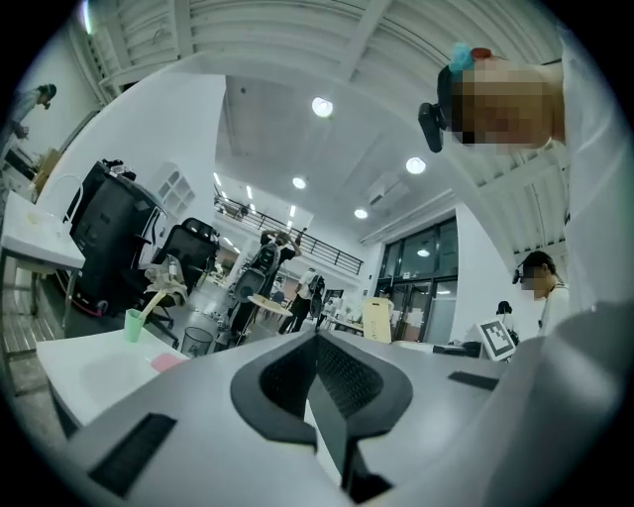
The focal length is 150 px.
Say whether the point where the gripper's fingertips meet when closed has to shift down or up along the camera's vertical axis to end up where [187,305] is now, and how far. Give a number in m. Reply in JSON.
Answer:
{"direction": "down", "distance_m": 0.783}

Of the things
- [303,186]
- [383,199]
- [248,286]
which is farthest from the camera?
[303,186]

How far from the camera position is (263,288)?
6.262 ft

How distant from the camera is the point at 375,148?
378.3 cm

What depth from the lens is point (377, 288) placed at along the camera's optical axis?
571.2cm

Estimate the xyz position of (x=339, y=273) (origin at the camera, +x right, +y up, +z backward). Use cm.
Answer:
(99.5, -84.2, -651.4)

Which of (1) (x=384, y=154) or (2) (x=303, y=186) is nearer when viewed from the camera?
(1) (x=384, y=154)

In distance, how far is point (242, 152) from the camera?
210.14 inches

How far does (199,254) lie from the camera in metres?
1.291

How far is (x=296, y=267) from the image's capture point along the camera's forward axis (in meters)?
6.522

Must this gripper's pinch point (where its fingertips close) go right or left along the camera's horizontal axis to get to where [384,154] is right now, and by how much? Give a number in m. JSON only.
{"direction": "right", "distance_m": 2.087}

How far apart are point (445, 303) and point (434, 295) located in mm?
436

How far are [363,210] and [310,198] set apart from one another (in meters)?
2.383

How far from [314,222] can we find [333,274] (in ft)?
8.799

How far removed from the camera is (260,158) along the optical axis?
5423 millimetres

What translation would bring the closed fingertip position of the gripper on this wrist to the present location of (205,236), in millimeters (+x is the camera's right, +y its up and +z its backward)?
(-1200, 254, -1271)

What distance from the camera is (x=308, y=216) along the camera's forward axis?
23.742ft

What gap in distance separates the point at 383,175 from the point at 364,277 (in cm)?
420.1

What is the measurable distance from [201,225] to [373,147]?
483.2 centimetres

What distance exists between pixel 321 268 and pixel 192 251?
5.478 m

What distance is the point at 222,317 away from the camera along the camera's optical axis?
2110mm

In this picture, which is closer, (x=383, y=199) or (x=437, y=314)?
(x=437, y=314)

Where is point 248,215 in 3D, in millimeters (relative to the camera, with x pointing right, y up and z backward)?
(-3300, 1905, -6690)

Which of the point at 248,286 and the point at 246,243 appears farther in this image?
the point at 246,243

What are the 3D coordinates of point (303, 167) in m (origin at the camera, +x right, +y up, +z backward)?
(-0.509, 3.382, -5.293)

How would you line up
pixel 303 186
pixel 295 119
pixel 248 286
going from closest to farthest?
pixel 248 286
pixel 295 119
pixel 303 186

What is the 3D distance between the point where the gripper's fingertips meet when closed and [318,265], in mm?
6391
